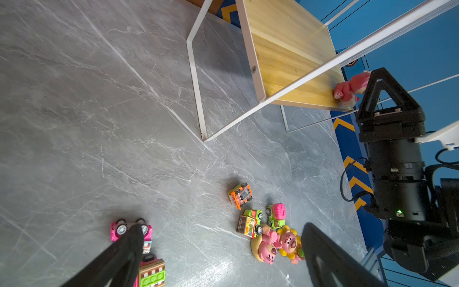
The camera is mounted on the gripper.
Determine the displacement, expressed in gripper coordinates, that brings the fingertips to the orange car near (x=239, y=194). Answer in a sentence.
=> Shift 0.032 m to the right, 0.126 m down and 0.158 m forward.
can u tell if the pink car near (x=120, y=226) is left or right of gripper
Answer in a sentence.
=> Horizontally, the pink car near (x=120, y=226) is offset from the gripper to the left.
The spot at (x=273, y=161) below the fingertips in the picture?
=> No.
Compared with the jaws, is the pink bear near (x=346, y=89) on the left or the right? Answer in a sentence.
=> Relative to the gripper, the pink bear near (x=346, y=89) is on the right.
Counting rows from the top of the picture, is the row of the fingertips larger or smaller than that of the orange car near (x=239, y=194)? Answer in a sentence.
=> The row number is larger for the fingertips.
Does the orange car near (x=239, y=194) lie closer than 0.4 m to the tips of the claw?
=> yes
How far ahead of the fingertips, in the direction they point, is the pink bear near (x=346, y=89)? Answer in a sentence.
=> To be level with the pink bear near (x=346, y=89), the gripper must still advance 0.224 m.
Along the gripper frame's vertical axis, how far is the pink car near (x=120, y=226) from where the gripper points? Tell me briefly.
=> Go 0.080 m down.
